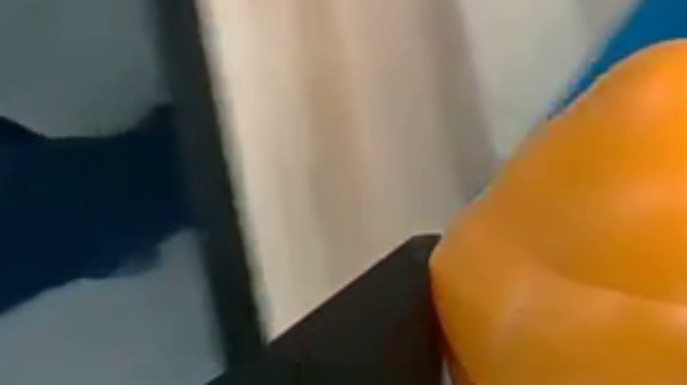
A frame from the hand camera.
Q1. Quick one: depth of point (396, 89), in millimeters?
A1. Depth: 273 mm.

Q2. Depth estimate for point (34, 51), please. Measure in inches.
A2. About 58.9 in from the camera.

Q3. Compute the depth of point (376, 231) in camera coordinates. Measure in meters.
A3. About 0.282 m from the camera.

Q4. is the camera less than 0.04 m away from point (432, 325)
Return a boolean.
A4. False

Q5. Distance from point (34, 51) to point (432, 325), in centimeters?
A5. About 151.5 cm, straight-line.

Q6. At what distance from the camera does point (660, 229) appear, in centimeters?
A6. Maybe 7.8 cm.

